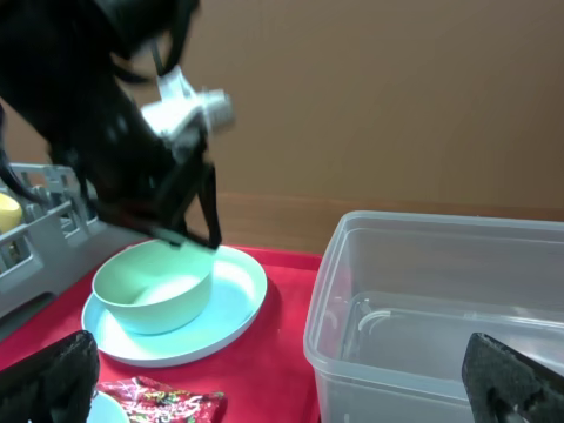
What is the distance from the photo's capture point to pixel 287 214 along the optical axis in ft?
1.941

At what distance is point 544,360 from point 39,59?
1.319 feet

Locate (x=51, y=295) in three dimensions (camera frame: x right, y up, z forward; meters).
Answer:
(-0.244, -0.089, 0.399)

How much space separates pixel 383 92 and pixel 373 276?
11.98 inches

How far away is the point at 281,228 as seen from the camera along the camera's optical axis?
1.812 feet

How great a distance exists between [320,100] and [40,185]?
0.448 metres

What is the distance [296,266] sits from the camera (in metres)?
0.445

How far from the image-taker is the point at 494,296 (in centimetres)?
34.6

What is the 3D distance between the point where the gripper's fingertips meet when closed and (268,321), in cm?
28.1

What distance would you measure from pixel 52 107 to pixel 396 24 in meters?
0.453

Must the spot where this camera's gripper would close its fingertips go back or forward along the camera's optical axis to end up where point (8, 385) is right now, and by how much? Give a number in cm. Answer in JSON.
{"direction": "back", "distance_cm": 3.0}

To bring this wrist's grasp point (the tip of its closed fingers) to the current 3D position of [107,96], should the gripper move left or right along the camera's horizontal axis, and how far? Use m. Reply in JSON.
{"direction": "left", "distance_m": 0.099}

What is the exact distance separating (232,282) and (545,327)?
0.298 metres

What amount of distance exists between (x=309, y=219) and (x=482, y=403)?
48.8cm

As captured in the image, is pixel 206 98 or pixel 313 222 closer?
pixel 206 98

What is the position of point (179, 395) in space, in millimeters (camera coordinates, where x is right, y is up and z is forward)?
(-79, -141, 291)

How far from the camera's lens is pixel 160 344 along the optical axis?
34.1cm

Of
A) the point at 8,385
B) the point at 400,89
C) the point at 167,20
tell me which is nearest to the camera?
the point at 8,385

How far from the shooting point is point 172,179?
0.240 m

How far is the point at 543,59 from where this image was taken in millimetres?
476

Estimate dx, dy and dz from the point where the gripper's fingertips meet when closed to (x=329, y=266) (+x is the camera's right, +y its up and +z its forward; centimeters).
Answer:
(3.4, -0.4, 17.3)

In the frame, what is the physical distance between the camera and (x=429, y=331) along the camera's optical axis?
0.340 meters

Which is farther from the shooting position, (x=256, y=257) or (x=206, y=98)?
(x=256, y=257)

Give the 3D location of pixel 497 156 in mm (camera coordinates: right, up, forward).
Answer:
(309, 78, 543)

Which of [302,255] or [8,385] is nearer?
[8,385]

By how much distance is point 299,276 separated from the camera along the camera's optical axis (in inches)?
16.91

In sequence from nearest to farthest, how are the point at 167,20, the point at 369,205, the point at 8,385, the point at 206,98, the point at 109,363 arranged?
the point at 8,385 < the point at 167,20 < the point at 206,98 < the point at 109,363 < the point at 369,205
